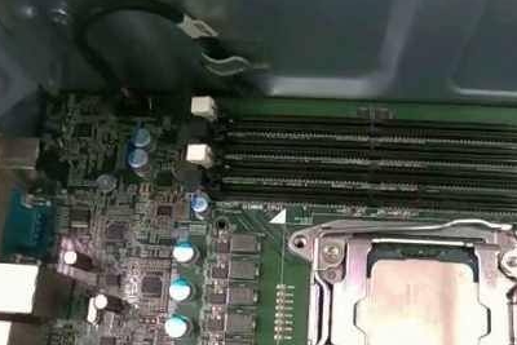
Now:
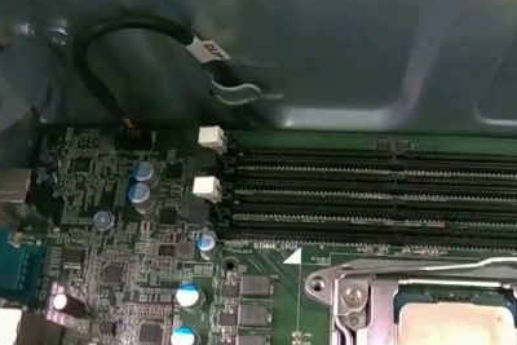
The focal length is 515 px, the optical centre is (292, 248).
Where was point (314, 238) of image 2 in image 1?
[298, 200]
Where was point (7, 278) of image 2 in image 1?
[22, 236]
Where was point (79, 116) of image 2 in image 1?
[80, 82]
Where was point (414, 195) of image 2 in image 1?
[390, 161]
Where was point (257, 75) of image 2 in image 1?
[245, 48]
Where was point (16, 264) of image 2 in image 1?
[29, 223]
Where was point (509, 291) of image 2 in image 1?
[471, 249]
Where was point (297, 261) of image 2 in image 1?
[282, 221]
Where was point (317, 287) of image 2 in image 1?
[299, 244]
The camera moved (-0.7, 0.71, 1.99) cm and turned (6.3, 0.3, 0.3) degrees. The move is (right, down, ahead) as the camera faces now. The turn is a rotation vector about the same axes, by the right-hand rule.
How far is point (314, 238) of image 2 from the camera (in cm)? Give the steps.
In image 1: (298, 200)
Lens distortion: small
Without the rotation = (298, 200) rotated by (-6.3, -0.3, -0.3) degrees = (295, 257)
Parallax in x = 295 - 314 = -19 px
Pixels from centre = 295 - 292 = 3 px
Depth = (focal length · move right - pixels from centre · move ahead) / parallax = (515 · (-0.7) - 3 · 1.99) / (-19) = (-360.5 - 5.97) / (-19) = -366.47 / (-19) = 19.3 cm
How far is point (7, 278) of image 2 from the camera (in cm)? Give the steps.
In image 1: (22, 236)
Lens distortion: small
Without the rotation = (22, 236) rotated by (-6.3, -0.3, -0.3) degrees = (18, 294)
Parallax in y = 294 - 278 = 16 px
Pixels from centre = 294 - 248 = 46 px
Depth = (focal length · move down - pixels from centre · move ahead) / parallax = (515 · 0.71 - 46 · 1.99) / 16 = (365.65 - 91.54) / 16 = 274.11 / 16 = 17.1 cm
